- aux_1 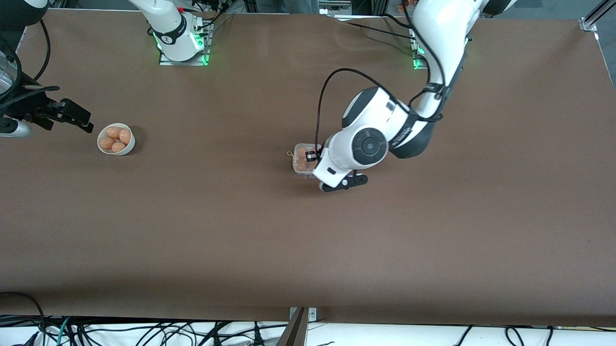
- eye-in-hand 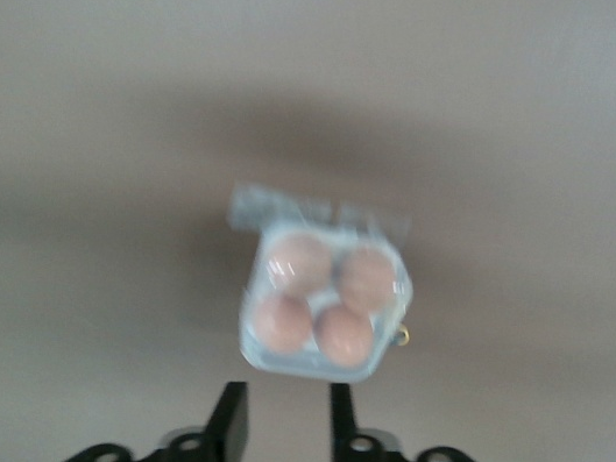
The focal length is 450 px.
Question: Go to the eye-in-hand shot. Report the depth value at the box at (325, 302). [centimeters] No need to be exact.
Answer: 32

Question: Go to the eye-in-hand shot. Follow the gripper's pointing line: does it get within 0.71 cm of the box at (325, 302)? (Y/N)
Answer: N

